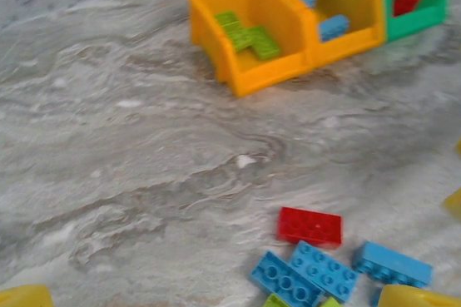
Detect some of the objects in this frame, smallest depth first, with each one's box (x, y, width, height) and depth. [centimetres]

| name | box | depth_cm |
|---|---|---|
| blue toy brick | [353, 241, 80, 47] | 30.7 |
| blue toy brick | [290, 241, 69, 62] | 31.1 |
| red toy brick | [277, 207, 65, 43] | 33.6 |
| blue toy brick | [319, 15, 30, 27] | 47.1 |
| green toy brick | [223, 22, 30, 30] | 47.8 |
| green toy brick | [248, 26, 32, 34] | 47.9 |
| green toy brick | [215, 11, 25, 16] | 49.6 |

